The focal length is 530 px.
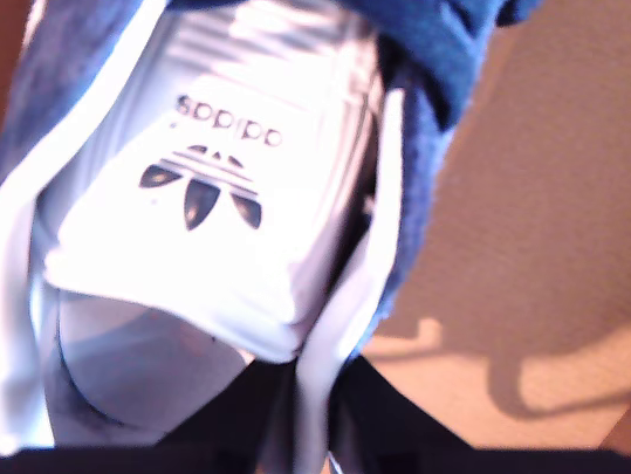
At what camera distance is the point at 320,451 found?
10.2cm

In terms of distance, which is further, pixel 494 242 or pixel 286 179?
pixel 494 242

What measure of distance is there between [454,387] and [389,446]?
12.2 centimetres

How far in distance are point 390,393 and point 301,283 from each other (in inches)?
1.03

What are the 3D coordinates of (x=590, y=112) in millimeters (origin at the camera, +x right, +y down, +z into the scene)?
(83, -37, 163)

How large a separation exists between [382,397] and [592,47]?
12.6 centimetres

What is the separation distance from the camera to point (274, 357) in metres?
0.103

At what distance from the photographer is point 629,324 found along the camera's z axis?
0.180 metres

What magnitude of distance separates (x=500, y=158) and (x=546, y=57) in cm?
3.2

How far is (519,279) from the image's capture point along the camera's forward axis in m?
0.179

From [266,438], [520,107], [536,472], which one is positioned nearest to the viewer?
[536,472]

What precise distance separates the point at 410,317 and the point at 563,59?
0.094 meters

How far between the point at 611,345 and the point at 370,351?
0.080m

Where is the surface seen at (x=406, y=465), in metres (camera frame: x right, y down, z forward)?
(0.010, 0.026, 0.062)

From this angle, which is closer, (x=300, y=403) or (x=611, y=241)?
(x=300, y=403)

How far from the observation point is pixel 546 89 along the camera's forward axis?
0.162 meters

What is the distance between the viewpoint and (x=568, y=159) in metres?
0.167

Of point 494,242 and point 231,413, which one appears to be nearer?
point 231,413

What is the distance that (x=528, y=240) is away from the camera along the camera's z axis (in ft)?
0.575

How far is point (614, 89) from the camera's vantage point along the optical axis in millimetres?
160

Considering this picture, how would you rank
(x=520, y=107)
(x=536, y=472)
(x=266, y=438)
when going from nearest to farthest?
(x=536, y=472), (x=266, y=438), (x=520, y=107)

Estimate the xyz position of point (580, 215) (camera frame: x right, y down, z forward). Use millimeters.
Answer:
(83, -7, 172)

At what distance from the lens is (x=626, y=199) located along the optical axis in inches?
6.66
